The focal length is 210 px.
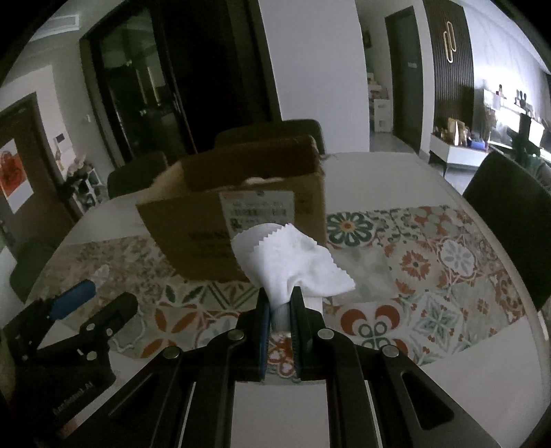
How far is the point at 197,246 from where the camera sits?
0.260 metres

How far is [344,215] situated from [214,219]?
0.247 meters

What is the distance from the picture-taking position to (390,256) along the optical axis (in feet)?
0.956

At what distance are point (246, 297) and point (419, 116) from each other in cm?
308.8

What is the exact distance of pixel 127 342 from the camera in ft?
0.791

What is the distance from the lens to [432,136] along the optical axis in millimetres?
1730

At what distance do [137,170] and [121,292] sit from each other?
604 millimetres

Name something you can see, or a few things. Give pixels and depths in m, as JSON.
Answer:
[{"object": "white cloth", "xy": [295, 262], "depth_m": 0.127}, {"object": "shipping label", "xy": [258, 210], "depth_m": 0.215}, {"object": "tiled-pattern runner", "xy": [430, 262], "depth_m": 0.265}]

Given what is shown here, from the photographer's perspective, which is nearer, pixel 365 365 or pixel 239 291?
pixel 365 365

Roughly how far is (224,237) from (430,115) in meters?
2.732

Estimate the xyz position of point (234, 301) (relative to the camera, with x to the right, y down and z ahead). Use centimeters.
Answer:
(-6.1, 8.9, 28.1)

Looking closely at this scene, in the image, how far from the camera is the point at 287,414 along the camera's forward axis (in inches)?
6.41

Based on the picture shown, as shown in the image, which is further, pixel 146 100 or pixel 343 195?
pixel 146 100

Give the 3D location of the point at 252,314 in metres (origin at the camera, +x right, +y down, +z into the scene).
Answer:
(-0.012, 0.036, 0.095)

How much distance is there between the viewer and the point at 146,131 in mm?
1394

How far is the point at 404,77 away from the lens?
6.679ft

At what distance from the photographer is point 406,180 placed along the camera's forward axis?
0.438m

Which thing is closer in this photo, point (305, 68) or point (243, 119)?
point (305, 68)
